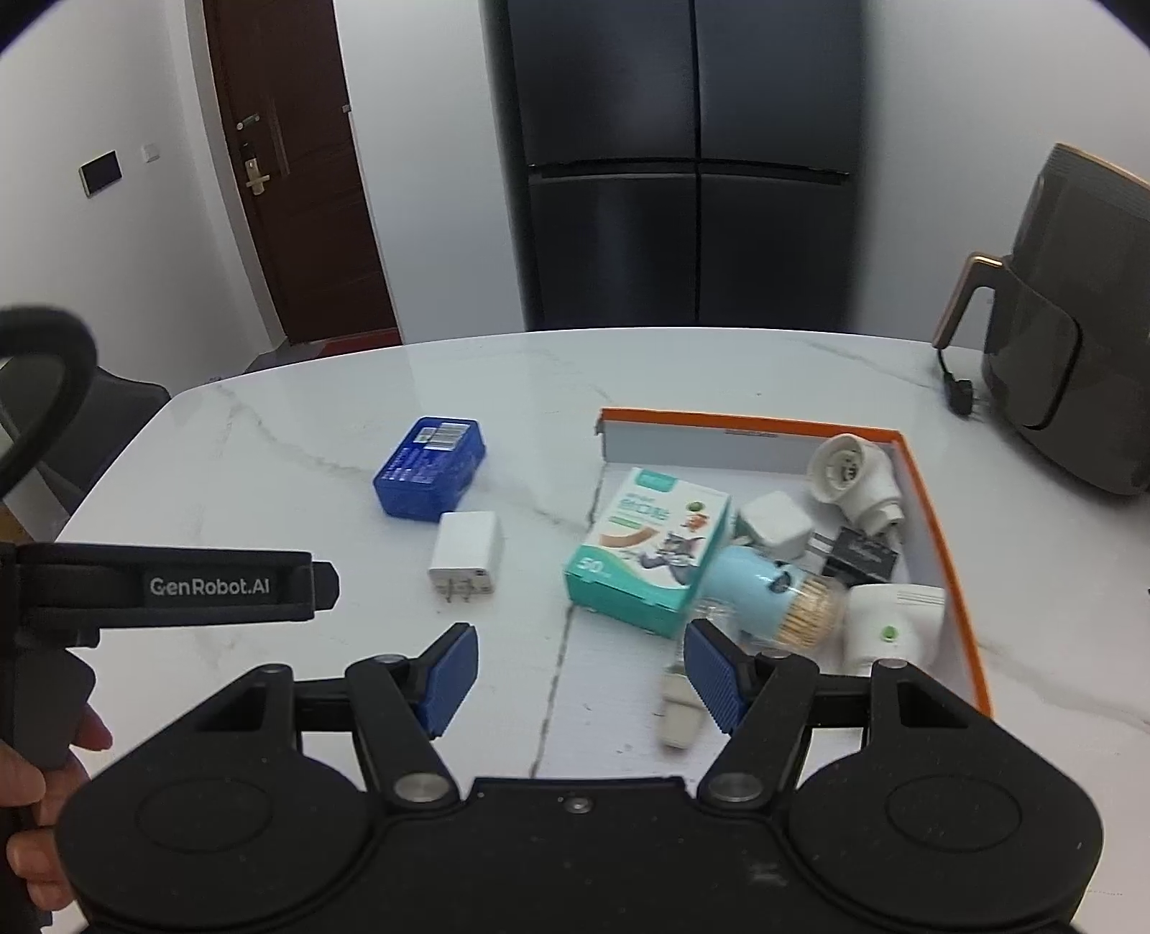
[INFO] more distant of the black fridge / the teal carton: the black fridge
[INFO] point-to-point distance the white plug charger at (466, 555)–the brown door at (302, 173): 232.0 centimetres
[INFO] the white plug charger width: 4.3 centimetres
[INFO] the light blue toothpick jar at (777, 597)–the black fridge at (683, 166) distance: 117.4 centimetres
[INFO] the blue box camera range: 37.9 centimetres
